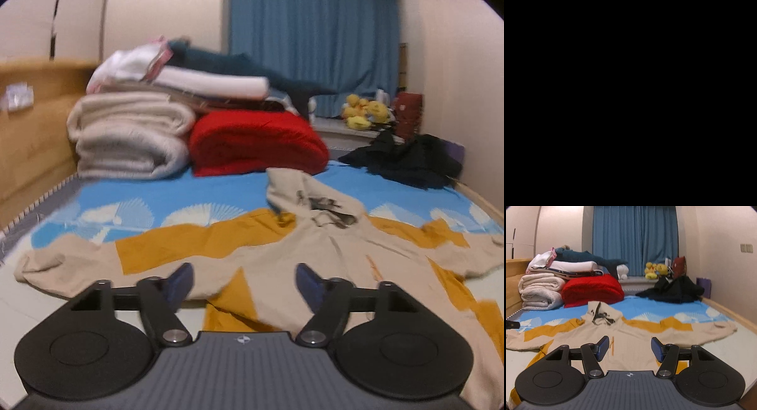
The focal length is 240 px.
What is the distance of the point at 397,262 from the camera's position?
0.47m

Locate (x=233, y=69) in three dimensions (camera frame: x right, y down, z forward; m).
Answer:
(-0.058, -0.649, 0.937)

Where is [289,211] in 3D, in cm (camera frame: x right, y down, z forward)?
(11.1, 0.3, 59.1)

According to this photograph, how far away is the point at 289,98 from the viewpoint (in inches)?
40.45

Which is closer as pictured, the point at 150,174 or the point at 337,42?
the point at 150,174

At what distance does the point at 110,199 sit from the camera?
738mm

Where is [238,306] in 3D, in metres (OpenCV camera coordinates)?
(-0.013, 0.154, 0.353)

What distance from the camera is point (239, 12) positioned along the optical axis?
1515 millimetres

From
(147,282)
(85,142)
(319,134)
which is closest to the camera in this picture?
(147,282)

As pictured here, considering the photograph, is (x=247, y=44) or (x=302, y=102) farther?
(x=247, y=44)

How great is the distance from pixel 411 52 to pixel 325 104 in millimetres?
972

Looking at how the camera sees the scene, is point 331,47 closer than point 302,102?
No

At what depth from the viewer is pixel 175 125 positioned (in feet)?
2.90

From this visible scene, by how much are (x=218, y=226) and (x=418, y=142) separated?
3.671 feet

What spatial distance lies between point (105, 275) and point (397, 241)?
28.07 inches

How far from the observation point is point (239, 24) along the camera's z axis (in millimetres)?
1574

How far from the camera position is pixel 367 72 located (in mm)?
1732

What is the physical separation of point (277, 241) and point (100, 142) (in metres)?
0.84

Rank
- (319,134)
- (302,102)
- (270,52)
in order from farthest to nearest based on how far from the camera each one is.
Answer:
(270,52), (319,134), (302,102)

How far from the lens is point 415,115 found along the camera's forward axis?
1.24m

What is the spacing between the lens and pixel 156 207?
2.321 feet

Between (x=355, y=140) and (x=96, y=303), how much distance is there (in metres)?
1.60

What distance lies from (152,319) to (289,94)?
1.14 metres
